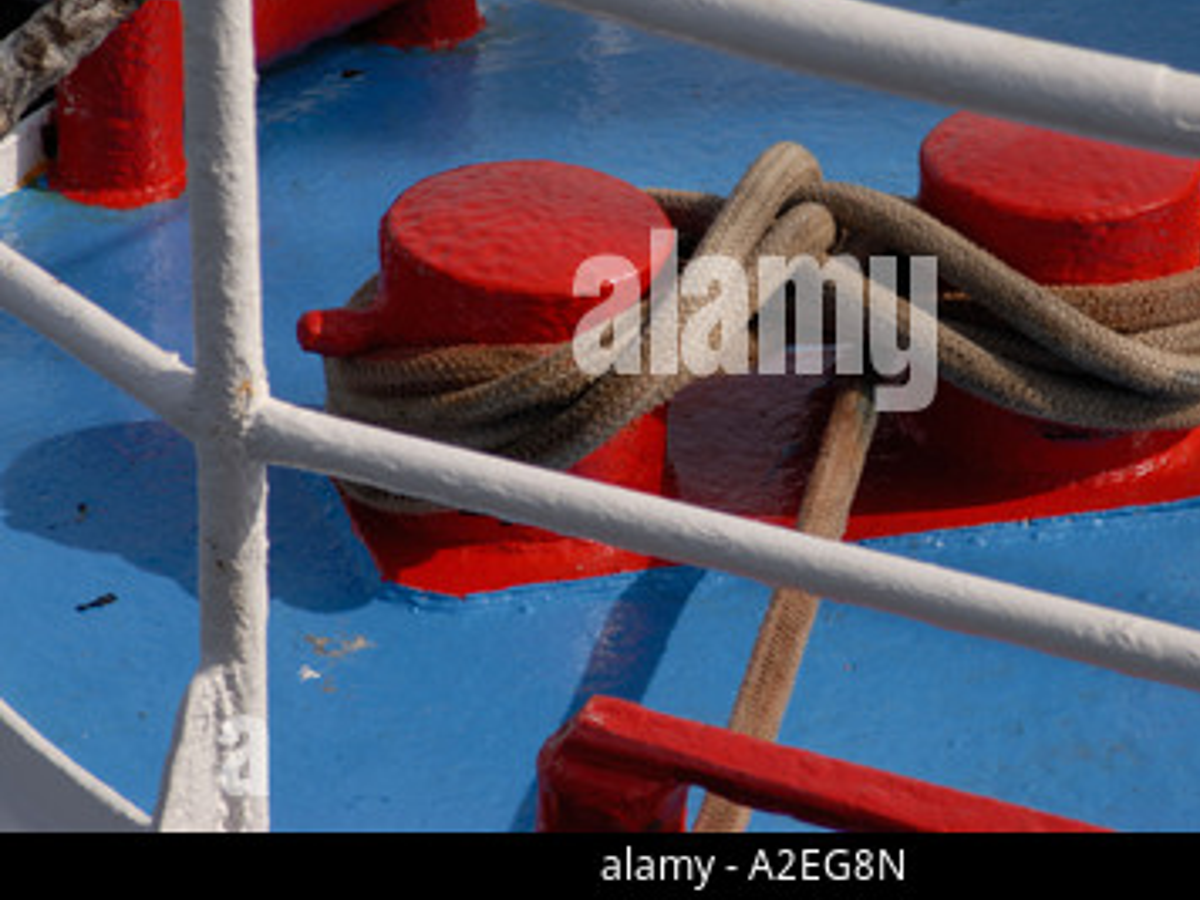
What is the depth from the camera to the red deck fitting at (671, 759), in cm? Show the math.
Edge pixels: (538, 826), (1108, 829)
Actual size across the line of sight ≈ 27.5 cm
Size in the image = sqrt((1108 - 538)^2 + (829 - 826)^2) = 570 px
Focal length ≈ 6830 px
Depth = focal length * actual size / size in the image = 6830 * 27.5 / 570 = 329.5 cm
